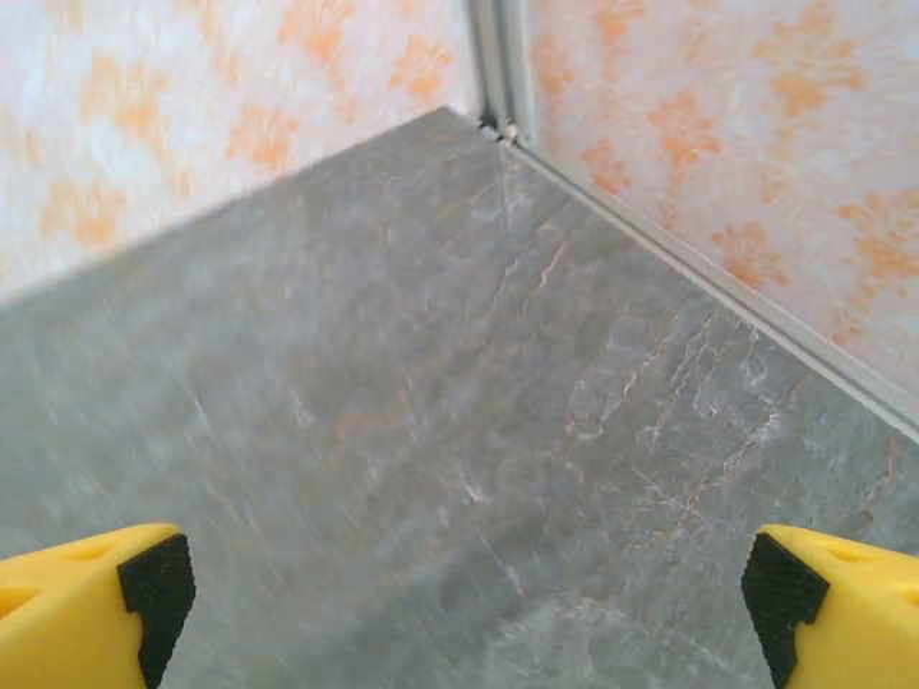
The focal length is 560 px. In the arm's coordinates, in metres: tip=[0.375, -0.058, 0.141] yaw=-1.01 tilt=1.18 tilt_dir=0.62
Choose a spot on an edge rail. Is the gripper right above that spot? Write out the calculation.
Edge rail: pixel (718, 280)
Spot straight below the gripper: below the picture
Gap right in the picture ≈ 0.124 m
Gap up in the picture ≈ 0.202 m
Picture right, in the arm's axes = (cos(yaw), sin(yaw)) = (cos(-1.01), sin(-1.01)) = (0.532, -0.847)
Picture up, in the arm's axes = (-sin(yaw), cos(yaw)) = (0.847, 0.532)
Move = gap right × picture right + gap up × picture up = 0.124 × (0.532, -0.847) + 0.202 × (0.847, 0.532) = (0.237, 0.002) m
Goal = tip + move = (0.375, -0.058) + (0.237, 0.002) = (0.612, -0.056) m
Length of the move = √(0.237² + 0.002²) = 0.237 m
Lined up (within 0.02 m)? 0.237 ≥ 0.02, so no
